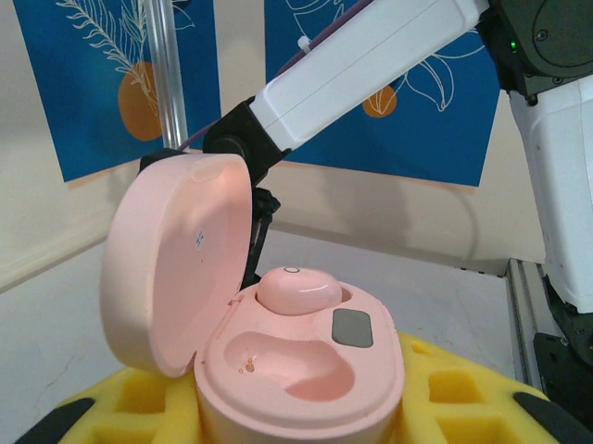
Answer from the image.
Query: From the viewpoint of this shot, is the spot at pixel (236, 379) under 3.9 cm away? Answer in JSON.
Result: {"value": false}
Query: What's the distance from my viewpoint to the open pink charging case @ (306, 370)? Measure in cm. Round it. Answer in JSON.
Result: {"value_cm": 8}
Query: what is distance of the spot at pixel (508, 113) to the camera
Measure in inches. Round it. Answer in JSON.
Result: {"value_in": 23}
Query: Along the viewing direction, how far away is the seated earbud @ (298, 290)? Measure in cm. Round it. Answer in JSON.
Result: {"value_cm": 9}
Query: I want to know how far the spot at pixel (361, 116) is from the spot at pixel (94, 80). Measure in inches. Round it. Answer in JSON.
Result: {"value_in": 19}
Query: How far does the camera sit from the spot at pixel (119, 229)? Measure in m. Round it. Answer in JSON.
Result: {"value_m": 0.06}
